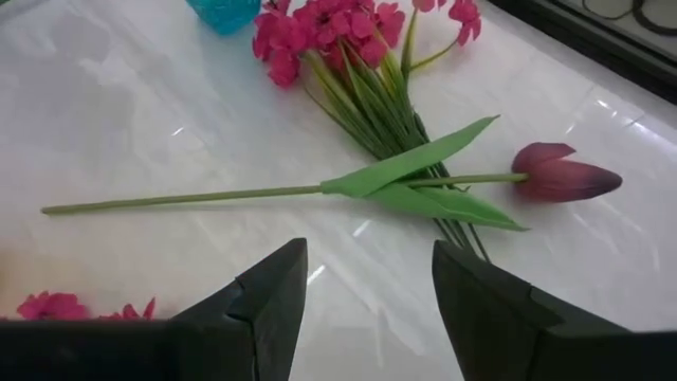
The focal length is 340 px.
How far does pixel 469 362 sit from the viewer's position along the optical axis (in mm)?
82

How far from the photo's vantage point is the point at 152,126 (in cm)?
24.0

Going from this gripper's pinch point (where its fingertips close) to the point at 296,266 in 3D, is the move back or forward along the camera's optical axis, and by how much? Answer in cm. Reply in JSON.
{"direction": "back", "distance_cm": 2.5}

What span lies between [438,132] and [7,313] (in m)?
0.276

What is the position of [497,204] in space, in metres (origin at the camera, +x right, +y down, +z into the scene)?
(0.097, 0.008, 0.210)

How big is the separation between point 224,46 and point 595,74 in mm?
287

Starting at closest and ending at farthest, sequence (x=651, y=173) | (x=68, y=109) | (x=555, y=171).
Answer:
(x=555, y=171), (x=651, y=173), (x=68, y=109)

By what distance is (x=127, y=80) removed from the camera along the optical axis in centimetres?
25.8

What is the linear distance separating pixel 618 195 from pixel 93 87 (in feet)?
1.225

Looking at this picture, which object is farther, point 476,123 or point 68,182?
point 68,182

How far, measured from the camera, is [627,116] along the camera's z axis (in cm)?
23.7

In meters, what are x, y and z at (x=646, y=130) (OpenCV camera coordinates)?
(0.211, -0.042, 0.232)

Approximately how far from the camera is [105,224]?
20.8 centimetres

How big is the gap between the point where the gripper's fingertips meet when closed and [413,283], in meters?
0.093

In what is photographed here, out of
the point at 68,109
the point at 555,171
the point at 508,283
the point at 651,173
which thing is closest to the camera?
the point at 508,283

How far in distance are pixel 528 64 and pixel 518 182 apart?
0.390ft

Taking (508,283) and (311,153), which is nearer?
(508,283)

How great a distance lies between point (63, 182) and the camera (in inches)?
8.68

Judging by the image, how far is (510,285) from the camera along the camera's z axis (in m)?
0.073

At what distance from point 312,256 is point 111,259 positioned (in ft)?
0.388

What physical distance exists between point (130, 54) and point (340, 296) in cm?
25.1

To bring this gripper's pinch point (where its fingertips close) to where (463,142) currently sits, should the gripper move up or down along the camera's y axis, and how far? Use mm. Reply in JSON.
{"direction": "up", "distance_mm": 46}

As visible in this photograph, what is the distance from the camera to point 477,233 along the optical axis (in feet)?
0.663

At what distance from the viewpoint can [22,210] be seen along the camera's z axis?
0.212 meters

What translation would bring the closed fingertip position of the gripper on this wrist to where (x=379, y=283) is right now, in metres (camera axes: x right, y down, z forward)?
(0.011, 0.033, 0.082)

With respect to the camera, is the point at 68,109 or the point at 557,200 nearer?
the point at 557,200

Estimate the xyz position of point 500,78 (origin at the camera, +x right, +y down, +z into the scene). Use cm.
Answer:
(12.0, -8.5, 25.4)
